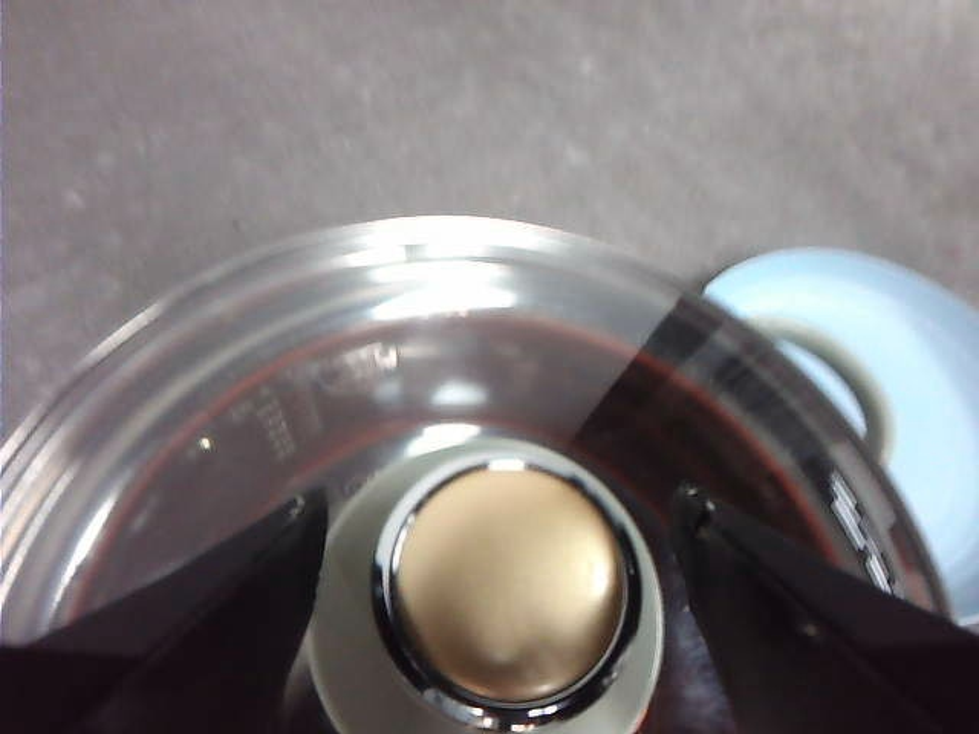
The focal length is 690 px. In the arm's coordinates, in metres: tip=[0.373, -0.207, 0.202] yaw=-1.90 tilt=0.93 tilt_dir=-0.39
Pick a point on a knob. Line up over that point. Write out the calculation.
Knob: at (513, 589)
Going straight down, the gripper lands at: (500, 508)
Gap right in the image ≈ 0.002 m
Gap up in the image ≈ -0.016 m
Image right, in the arm's axes = (cos(yaw), sin(yaw)) = (cos(-1.90), sin(-1.90)) = (-0.323, -0.946)
Image up, in the arm's axes = (-sin(yaw), cos(yaw)) = (0.946, -0.323)
Move = gap right * image right + gap up * image up = 0.002 * (-0.323, -0.946) + (-0.016) * (0.946, -0.323) = (-0.016, 0.003) m
Target = tip + move = (0.373, -0.207) + (-0.016, 0.003) = (0.357, -0.204) m
Length of the move = sqrt((-0.016)^2 + 0.003^2) = 0.016 m
Lined up already (within 0.02 m)? 0.016 < 0.02, so yes
